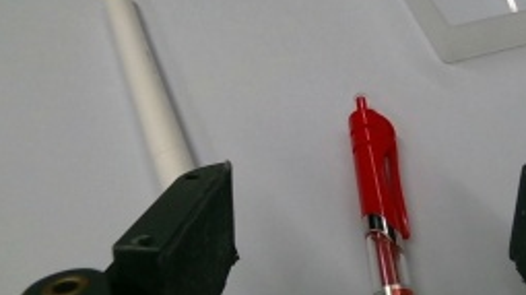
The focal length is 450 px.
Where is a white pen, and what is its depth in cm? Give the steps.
Location: (147, 87)
Endpoints: (128, 90), (163, 77)
Span in the image = √((163 - 128)² + (90 - 77)²) = 37 px
Real span ≈ 1.5 cm
Distance = focal length × real span / span in the image = 450 × 1.5 / 37 = 18.2 cm
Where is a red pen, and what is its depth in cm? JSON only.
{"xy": [384, 221], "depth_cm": 14.1}
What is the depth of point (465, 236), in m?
0.145
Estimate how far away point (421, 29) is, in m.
0.203
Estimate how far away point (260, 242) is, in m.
0.150
